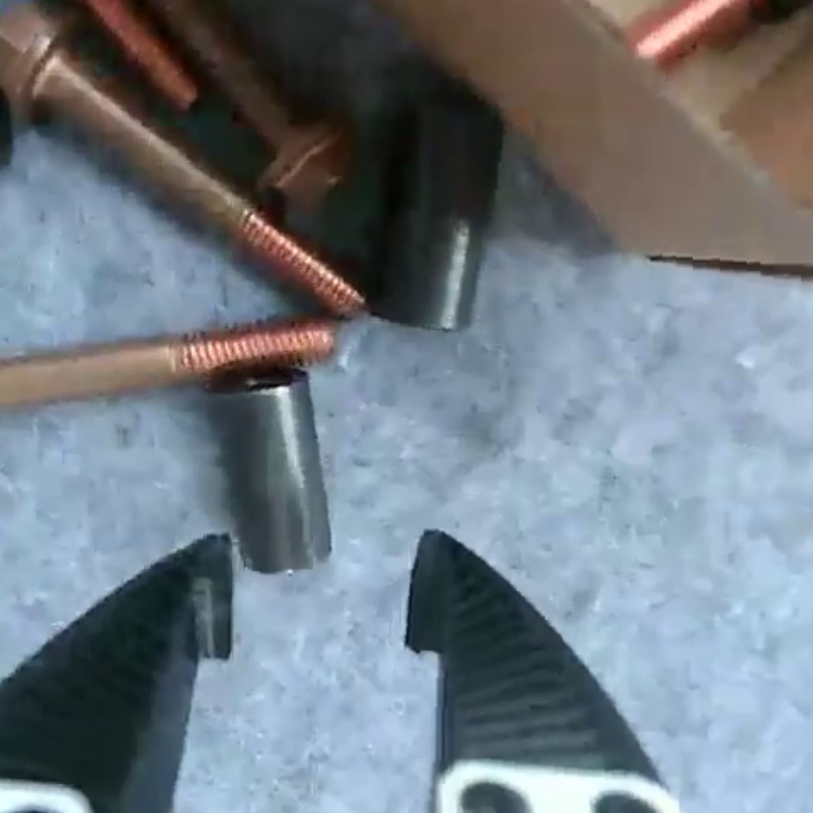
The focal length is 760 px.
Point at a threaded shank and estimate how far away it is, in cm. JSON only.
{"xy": [300, 270], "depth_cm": 13.2}
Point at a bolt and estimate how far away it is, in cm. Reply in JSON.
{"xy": [26, 58], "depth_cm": 11.7}
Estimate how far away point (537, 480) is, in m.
0.150
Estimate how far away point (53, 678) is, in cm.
9.0
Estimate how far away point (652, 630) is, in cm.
15.9
